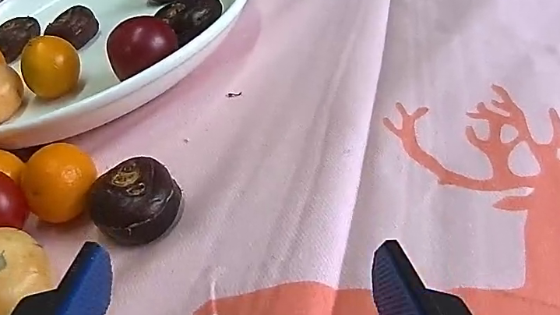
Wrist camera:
Query: If one sentence says the pink deer-print cloth @ (x=476, y=86) is not left of centre and another says the pink deer-print cloth @ (x=476, y=86) is not right of centre, which sentence is correct, the first or the second?
Result: the first
Query: If the gripper is at the image centre, which way, left or right, must it move in the image to get away from the chestnut @ (x=134, y=199)?
Result: right
